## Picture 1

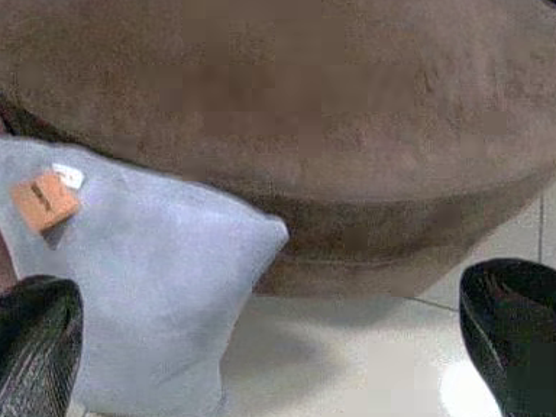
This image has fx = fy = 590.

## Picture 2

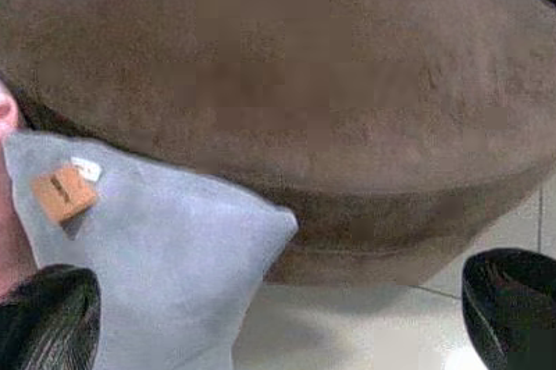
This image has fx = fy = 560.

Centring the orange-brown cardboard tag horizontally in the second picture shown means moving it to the right.
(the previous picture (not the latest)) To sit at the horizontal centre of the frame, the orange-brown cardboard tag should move right.
